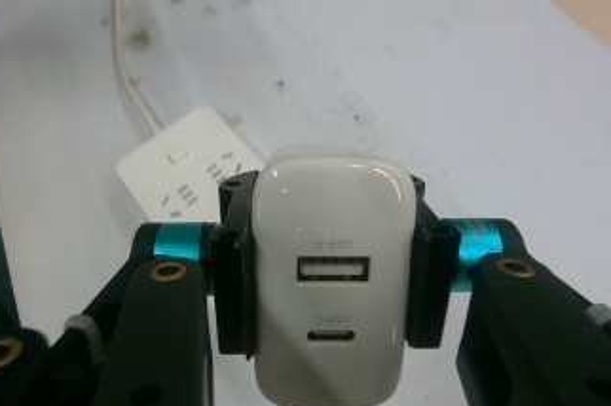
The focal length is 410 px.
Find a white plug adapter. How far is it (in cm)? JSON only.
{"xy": [333, 209], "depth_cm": 8.7}
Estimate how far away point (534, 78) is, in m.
0.326
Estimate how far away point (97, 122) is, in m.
0.361
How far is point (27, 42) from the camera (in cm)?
41.6
